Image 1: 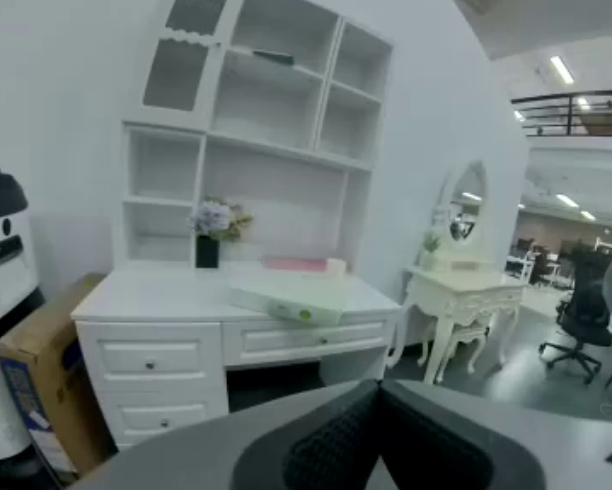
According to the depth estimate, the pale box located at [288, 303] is 0.69 m from the camera.
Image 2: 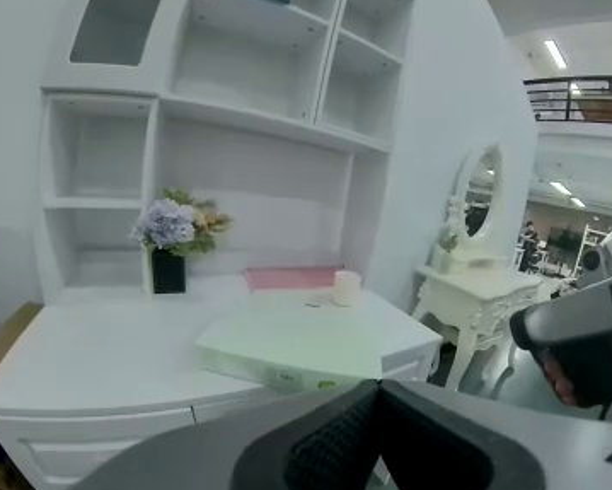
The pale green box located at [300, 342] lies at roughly 0.46 m from the camera.
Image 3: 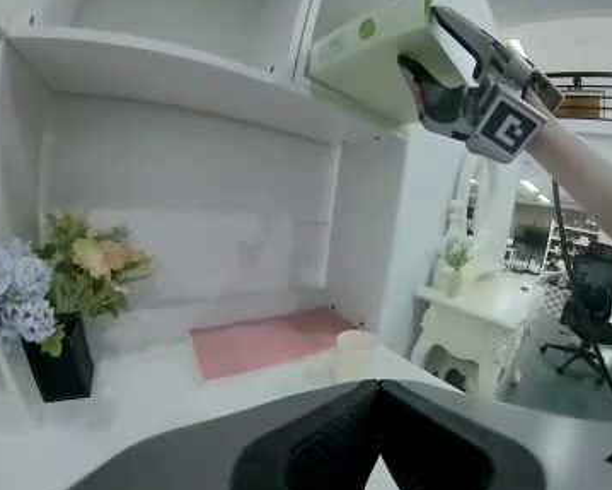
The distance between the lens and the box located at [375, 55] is 0.28 m.
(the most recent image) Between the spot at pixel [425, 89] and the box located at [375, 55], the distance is 0.09 m.
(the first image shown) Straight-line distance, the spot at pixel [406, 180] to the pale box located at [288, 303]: 1.14 m.
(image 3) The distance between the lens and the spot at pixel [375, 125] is 0.48 m.
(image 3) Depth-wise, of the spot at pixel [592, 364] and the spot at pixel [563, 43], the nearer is the spot at pixel [592, 364].
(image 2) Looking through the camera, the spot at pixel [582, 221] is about 2.71 m away.
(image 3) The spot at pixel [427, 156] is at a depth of 0.93 m.
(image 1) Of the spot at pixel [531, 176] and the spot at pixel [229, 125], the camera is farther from the spot at pixel [531, 176].
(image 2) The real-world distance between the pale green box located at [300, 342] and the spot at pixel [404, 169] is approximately 0.99 m.
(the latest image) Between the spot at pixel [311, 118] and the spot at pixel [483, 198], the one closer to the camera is the spot at pixel [311, 118].
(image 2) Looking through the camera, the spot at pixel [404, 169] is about 1.14 m away.
